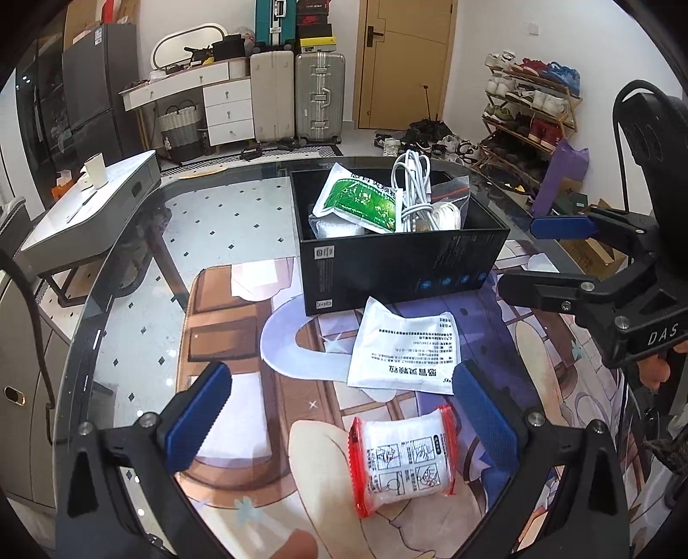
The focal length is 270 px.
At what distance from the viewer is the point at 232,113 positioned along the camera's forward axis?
55.96 inches

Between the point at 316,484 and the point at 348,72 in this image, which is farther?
the point at 348,72

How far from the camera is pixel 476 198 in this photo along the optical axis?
0.22 m

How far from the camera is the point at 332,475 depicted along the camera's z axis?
0.419 feet

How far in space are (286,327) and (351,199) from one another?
11.6 cm

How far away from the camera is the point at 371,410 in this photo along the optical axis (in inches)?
6.20

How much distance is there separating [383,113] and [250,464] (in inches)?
101.13

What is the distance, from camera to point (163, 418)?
60mm

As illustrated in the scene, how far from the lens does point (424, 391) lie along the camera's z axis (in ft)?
0.54

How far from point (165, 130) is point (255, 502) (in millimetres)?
2228

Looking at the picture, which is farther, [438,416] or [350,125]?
[350,125]

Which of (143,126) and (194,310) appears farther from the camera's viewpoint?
(143,126)

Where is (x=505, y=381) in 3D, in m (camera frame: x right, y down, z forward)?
(0.129, 0.076, 0.171)

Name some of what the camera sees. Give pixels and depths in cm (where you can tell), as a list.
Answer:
- black box (400, 271): 19.2 cm
- green sachet (357, 201): 21.1 cm
- red-edged clear packet (404, 459)
- white sachet (404, 348): 17.6 cm
- shoe rack (529, 112): 106.7 cm
- coiled white cable (411, 189)

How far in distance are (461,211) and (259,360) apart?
8.79 inches

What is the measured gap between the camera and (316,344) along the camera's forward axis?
191mm

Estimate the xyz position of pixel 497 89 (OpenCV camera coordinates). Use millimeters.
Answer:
(969, -1230, 1097)

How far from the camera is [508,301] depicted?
11.1 cm
